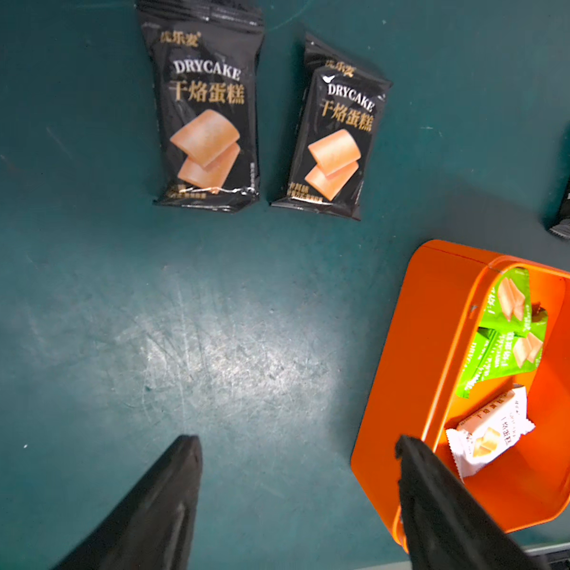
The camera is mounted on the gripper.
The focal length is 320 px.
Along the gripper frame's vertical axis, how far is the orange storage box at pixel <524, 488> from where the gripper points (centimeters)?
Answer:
down: 19.0
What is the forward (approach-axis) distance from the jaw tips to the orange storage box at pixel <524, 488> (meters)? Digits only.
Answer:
0.107
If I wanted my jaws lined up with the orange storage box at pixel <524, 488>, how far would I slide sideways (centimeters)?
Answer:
right: 19.5
